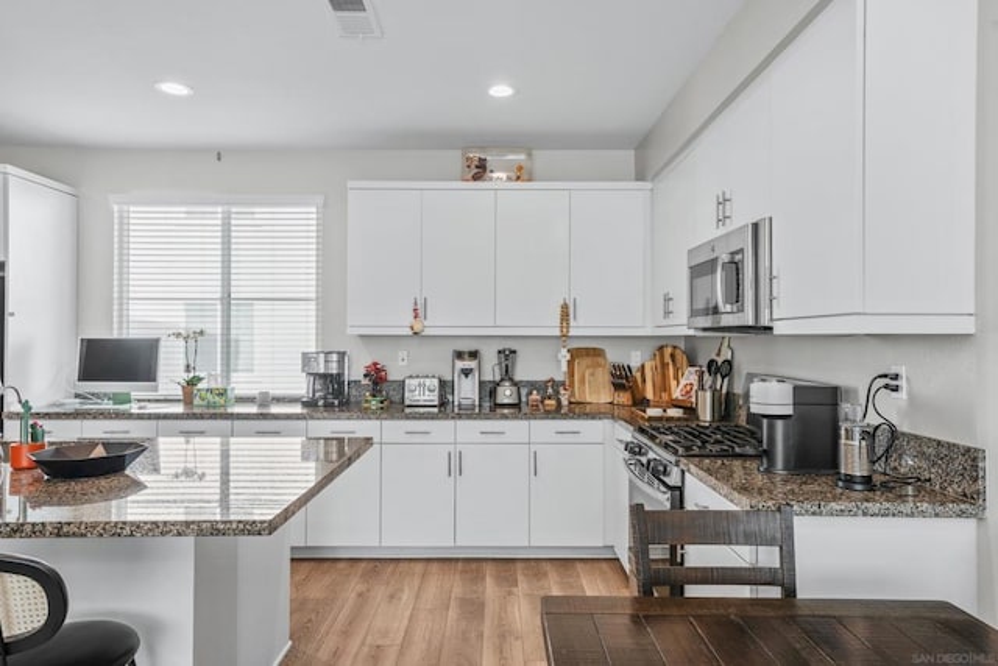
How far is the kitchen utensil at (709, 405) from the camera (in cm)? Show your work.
Opposite edges: (708, 388), (708, 422)
Physical size ~ 18.1 cm
Apparent size = 422 - 388 = 34 px
Focal length ~ 680 px
Depth = focal length * physical size / apparent size = 680 * 18.1 / 34 = 362.0 cm
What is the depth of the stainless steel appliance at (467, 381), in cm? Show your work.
Opposite edges: (466, 350), (466, 411)
Physical size ~ 39.5 cm
Apparent size = 411 - 350 = 61 px
Depth = focal length * physical size / apparent size = 680 * 39.5 / 61 = 440.3 cm
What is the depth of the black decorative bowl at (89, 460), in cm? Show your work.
Opposite edges: (32, 459), (147, 449)
Physical size ~ 34.9 cm
Apparent size = sqrt((147 - 32)**2 + (459 - 449)**2) = 115 px
Depth = focal length * physical size / apparent size = 680 * 34.9 / 115 = 206.4 cm
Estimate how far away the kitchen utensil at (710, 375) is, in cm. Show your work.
Opposite edges: (714, 357), (710, 390)
Physical size ~ 18.1 cm
Apparent size = sqrt((714 - 710)**2 + (390 - 357)**2) = 33 px
Depth = focal length * physical size / apparent size = 680 * 18.1 / 33 = 373.0 cm
